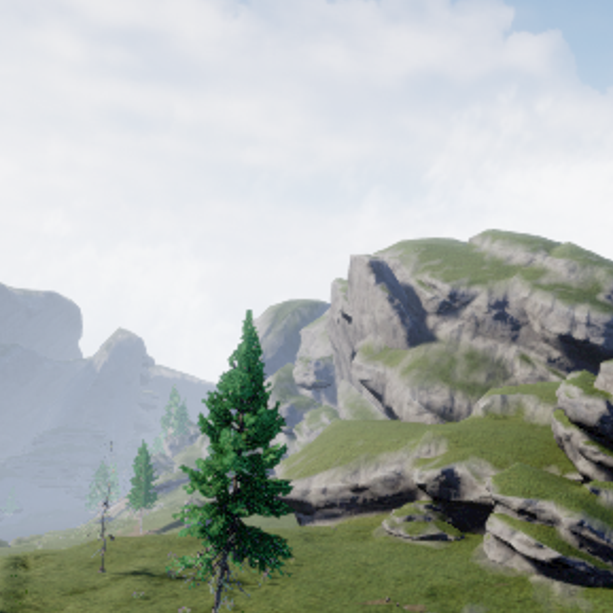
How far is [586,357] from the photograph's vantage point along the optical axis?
70.5m

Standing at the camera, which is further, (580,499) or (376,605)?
(580,499)

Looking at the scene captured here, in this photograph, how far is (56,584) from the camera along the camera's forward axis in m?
42.0

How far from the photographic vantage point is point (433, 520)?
52.7m

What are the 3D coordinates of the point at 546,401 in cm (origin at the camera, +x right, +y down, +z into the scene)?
(2325, 946, 6186)

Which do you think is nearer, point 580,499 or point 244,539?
point 244,539

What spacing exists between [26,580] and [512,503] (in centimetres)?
3099

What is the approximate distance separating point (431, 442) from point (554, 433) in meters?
11.3

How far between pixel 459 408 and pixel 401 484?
55.2 ft

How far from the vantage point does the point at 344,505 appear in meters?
60.0

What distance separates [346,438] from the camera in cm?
6545

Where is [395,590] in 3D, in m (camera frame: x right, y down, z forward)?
(5.67, 17.99, 40.78)

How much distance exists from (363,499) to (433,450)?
7.57 m

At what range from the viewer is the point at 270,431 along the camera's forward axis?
96.7 feet

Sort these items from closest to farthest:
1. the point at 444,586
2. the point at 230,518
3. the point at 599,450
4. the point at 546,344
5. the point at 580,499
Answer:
the point at 230,518
the point at 444,586
the point at 580,499
the point at 599,450
the point at 546,344

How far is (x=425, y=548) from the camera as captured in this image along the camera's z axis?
160 ft

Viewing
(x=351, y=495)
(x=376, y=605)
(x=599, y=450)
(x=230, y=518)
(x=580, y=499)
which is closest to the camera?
(x=230, y=518)

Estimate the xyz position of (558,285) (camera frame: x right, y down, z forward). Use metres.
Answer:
(29.56, -2.18, 75.37)

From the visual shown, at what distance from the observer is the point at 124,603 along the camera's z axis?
129 ft

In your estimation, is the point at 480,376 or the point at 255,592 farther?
the point at 480,376

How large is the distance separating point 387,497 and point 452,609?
19.6 m

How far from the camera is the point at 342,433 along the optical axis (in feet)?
223

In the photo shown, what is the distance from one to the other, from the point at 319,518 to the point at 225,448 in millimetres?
35813
